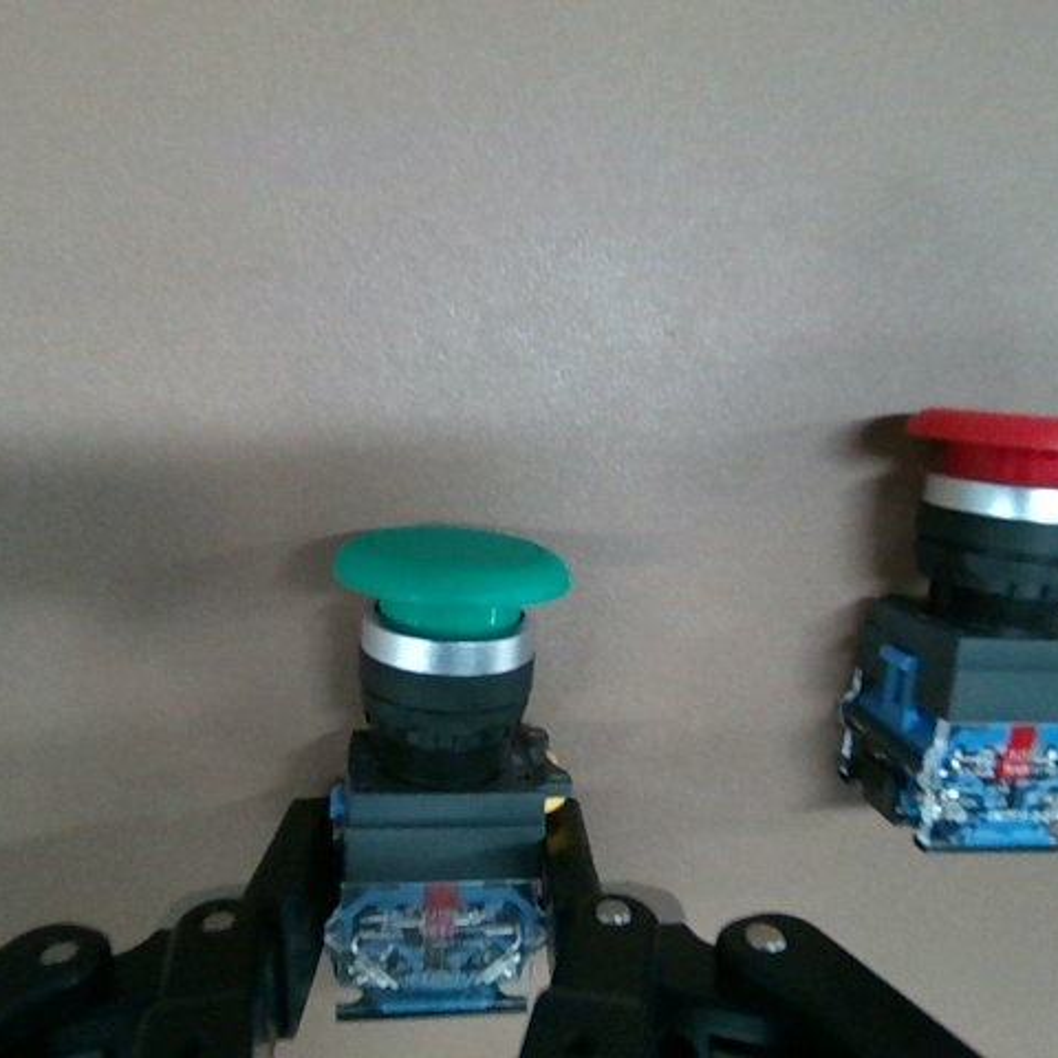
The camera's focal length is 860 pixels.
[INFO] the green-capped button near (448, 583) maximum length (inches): 1.4
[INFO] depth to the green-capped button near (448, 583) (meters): 0.127
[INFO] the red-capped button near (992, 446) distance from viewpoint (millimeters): 142
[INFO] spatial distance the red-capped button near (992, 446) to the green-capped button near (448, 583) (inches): 3.7
